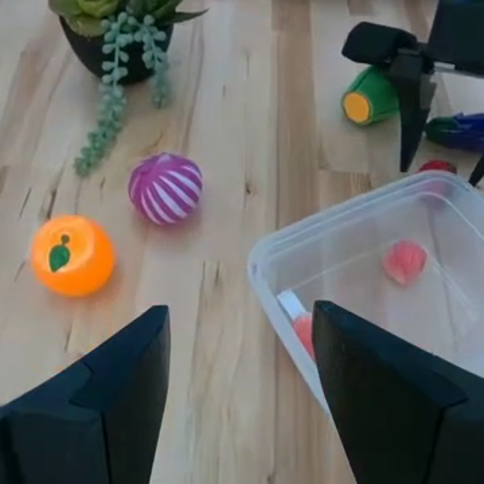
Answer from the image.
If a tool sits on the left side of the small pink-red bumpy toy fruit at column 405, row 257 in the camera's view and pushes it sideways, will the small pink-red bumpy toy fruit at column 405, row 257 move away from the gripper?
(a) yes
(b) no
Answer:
a
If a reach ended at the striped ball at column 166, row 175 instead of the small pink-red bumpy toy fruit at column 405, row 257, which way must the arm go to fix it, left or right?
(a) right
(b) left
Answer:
a
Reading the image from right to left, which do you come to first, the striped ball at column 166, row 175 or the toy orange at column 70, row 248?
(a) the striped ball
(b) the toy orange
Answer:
a
